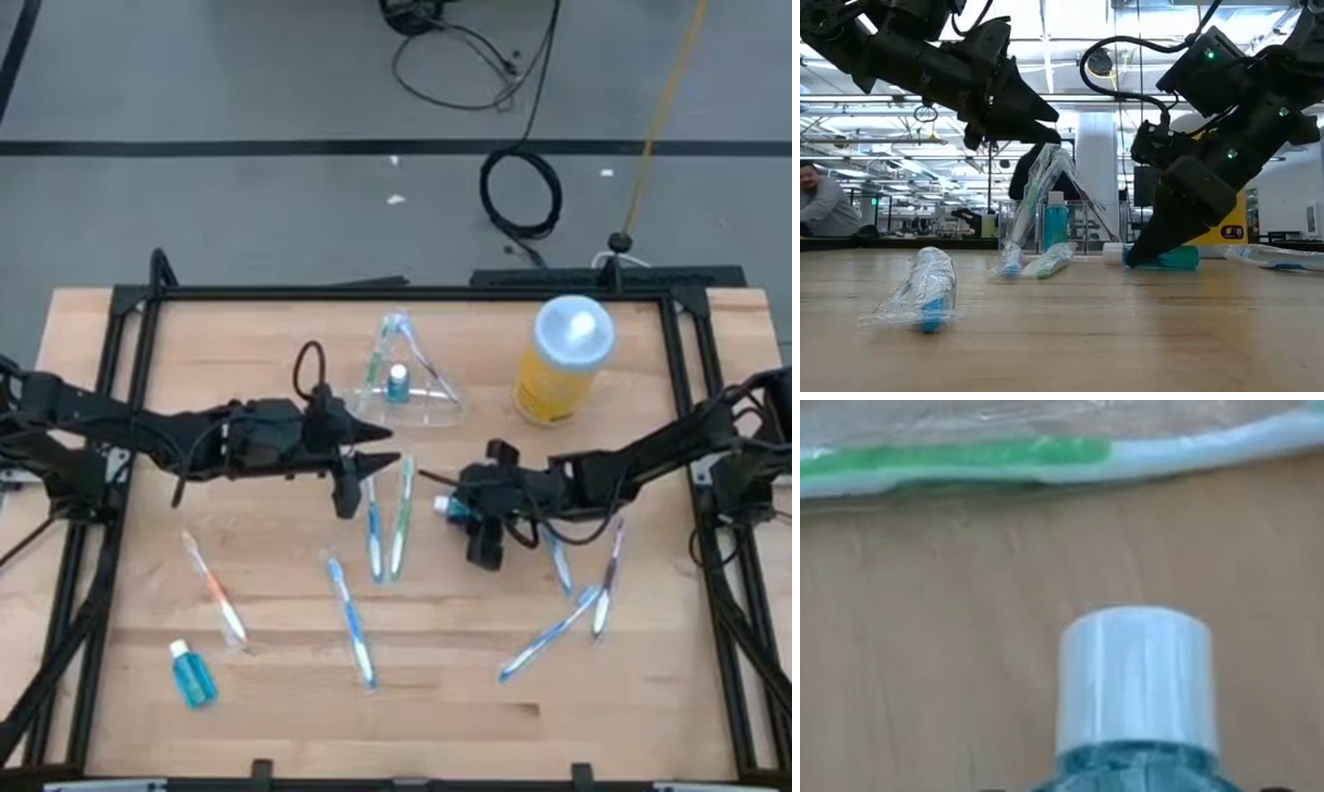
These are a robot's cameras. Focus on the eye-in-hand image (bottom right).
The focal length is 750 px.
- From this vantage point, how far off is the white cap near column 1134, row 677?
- Around 3.7 inches
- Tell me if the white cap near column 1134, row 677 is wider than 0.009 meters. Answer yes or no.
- Yes
